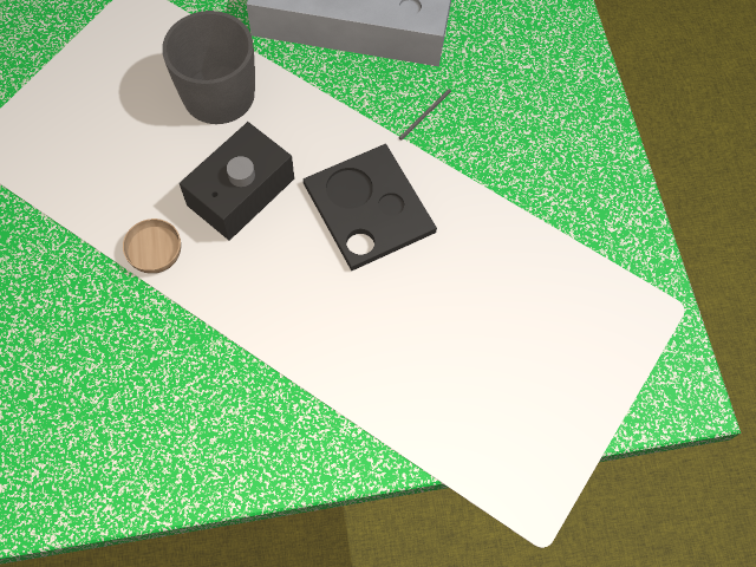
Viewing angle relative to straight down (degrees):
24
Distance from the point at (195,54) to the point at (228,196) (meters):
0.169
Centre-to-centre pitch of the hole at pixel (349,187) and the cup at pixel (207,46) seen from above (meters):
0.167
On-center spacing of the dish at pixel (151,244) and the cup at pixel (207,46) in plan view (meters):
0.175
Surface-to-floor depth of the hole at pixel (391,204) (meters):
0.004
